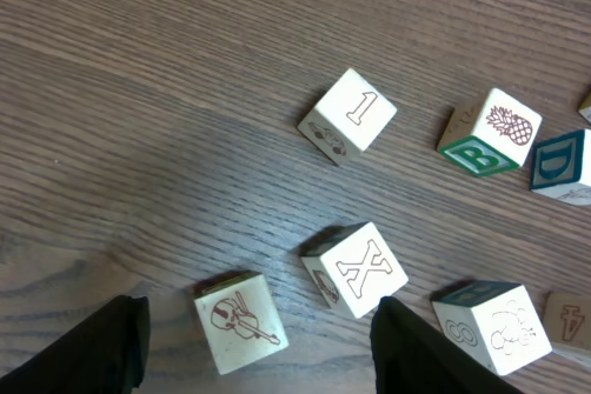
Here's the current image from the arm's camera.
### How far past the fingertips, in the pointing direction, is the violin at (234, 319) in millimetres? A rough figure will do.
41 mm or so.

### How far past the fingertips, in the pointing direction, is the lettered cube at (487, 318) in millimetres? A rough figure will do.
53 mm or so.

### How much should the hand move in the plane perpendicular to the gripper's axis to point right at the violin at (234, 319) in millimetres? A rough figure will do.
Just 4 mm to the left and 42 mm down.

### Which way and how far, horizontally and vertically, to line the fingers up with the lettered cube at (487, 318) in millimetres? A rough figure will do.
Translate 107 mm to the right and 55 mm down.

